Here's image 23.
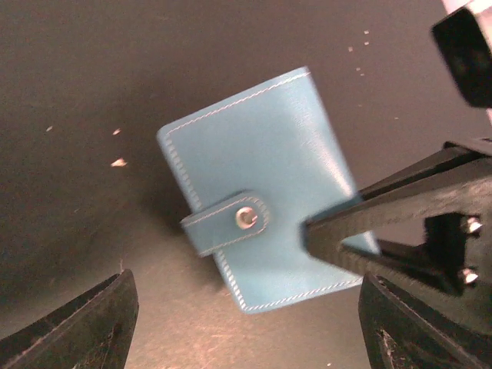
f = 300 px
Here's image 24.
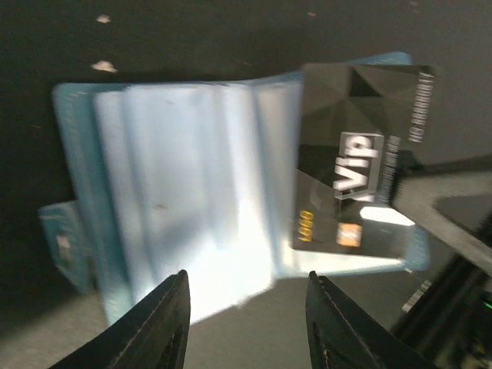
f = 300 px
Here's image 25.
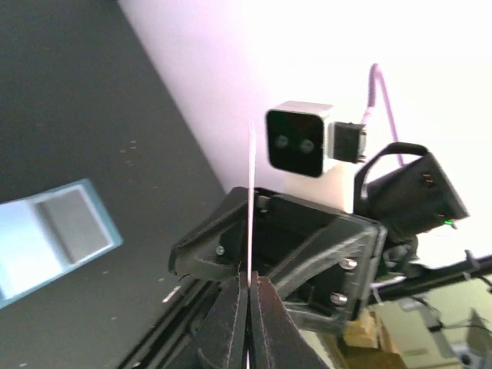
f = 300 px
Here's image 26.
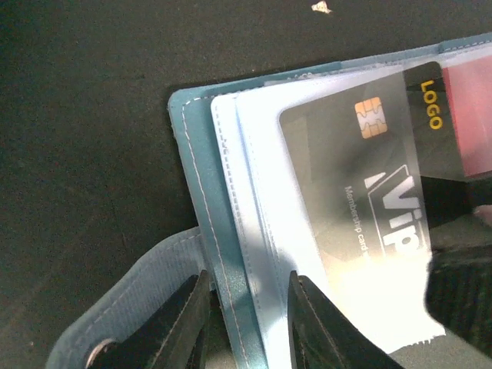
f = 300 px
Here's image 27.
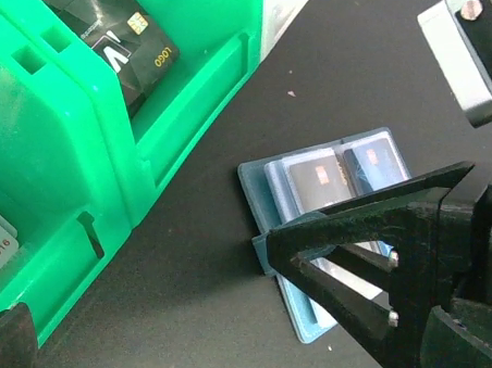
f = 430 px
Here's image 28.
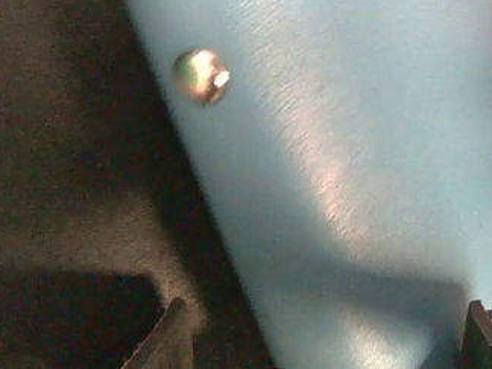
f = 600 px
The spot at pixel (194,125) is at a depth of 3.0 inches.
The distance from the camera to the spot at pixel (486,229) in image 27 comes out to 5.1 inches.
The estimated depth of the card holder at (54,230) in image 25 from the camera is 14.3 inches.
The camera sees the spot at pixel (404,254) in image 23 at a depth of 5.7 inches.
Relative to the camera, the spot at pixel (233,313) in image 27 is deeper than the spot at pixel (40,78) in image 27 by 4.2 inches.
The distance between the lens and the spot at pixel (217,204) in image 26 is 3.5 inches.
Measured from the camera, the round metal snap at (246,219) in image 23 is 5.3 inches away.
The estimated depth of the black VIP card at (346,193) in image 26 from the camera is 3.6 inches.
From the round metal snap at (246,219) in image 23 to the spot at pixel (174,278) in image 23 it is 2.6 inches.
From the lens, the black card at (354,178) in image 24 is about 5.2 inches away.
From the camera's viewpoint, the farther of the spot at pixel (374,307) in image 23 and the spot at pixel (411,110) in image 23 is the spot at pixel (411,110) in image 23.
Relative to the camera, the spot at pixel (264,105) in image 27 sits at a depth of 10.5 inches.
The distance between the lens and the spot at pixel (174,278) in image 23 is 6.7 inches.
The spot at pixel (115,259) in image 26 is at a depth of 3.5 inches.
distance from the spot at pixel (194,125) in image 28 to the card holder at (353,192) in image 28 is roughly 0.9 inches
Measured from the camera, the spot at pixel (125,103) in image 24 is 4.2 inches away.
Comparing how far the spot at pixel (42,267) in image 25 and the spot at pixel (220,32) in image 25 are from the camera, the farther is the spot at pixel (220,32) in image 25.
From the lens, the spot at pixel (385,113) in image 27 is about 13.9 inches away.
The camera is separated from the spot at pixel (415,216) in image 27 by 5.0 inches.
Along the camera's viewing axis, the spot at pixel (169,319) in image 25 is 18.3 inches out.
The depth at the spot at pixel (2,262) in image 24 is 3.9 inches.
